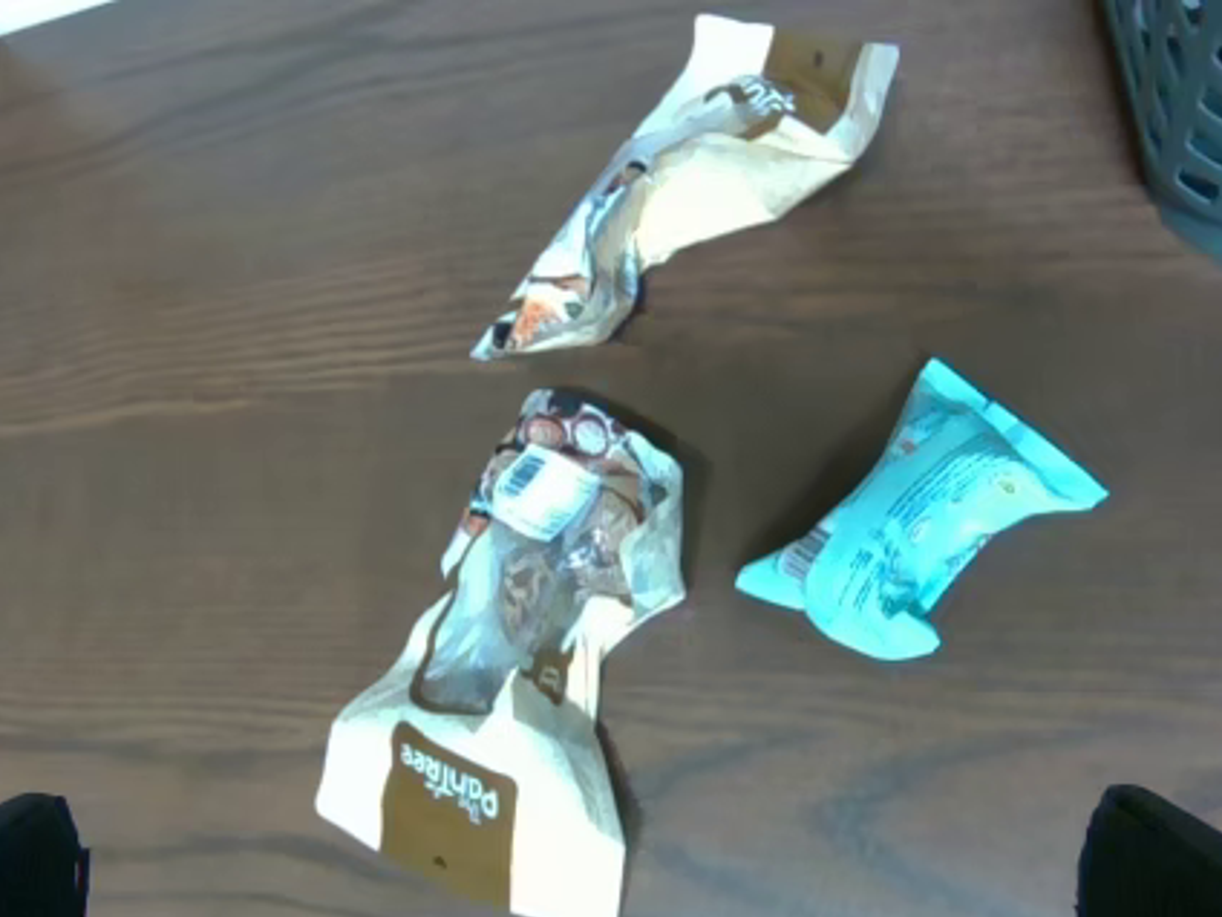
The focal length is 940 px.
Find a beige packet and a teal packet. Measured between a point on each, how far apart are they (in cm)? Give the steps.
Beige packet: pixel (468, 780), depth ≈ 37.7 cm
Teal packet: pixel (972, 474), depth ≈ 34.8 cm
Gap across the image ≈ 22.5 cm
Depth gap = 37.7 - 34.8 = 2.9 cm
Total distance = sqrt(gap across the image^2 + depth gap^2) = sqrt(22.5^2 + 2.9^2) = 22.7 cm
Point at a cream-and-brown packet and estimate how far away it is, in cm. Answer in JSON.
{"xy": [756, 131], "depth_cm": 40.6}
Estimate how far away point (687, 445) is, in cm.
43.4
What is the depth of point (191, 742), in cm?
47.4
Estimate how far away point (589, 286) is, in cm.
41.7
